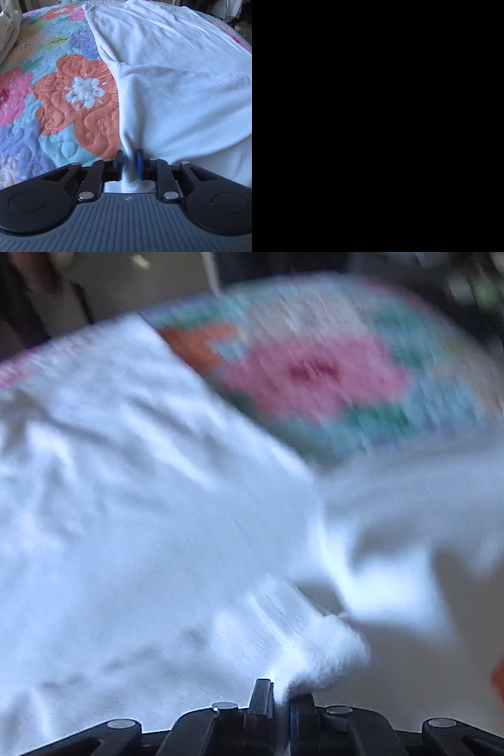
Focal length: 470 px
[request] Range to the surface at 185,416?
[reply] It's roughly 359 millimeters from the lens.
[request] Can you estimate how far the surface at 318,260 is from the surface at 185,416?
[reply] They're about 678 millimeters apart.
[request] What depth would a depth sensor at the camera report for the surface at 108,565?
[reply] Depth: 263 millimeters.
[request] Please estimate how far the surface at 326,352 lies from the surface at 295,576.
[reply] approx 275 millimeters
